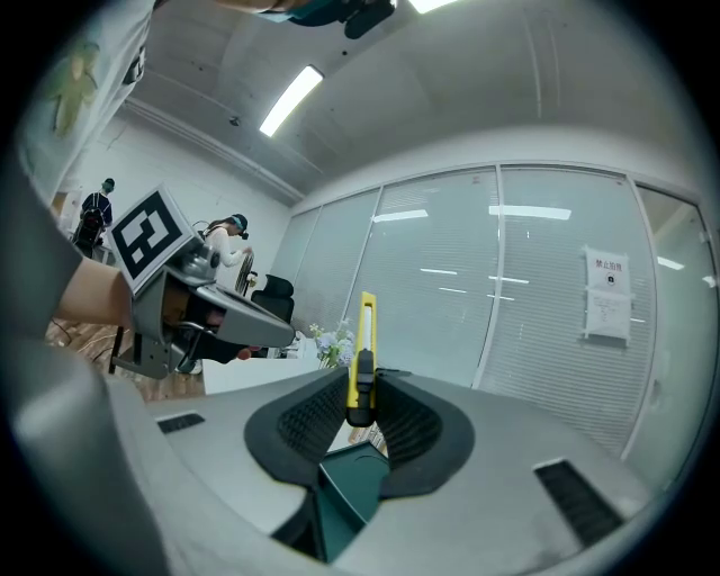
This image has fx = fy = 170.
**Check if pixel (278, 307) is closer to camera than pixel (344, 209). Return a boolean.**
True

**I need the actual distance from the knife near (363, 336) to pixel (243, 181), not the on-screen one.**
393 centimeters

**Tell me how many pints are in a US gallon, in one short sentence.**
There are eight pints in a US gallon.

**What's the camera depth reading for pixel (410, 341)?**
106 centimeters

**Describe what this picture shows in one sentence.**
A gripper with black fingers holds a yellow and black utility knife in a room with frosted glass partitions, while another gripper with a square marker and two people are visible on the left.

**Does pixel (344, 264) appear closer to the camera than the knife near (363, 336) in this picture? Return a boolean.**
False

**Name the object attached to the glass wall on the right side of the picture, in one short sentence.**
It is a white paper notice with printed writing on it.

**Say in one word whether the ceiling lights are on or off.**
On

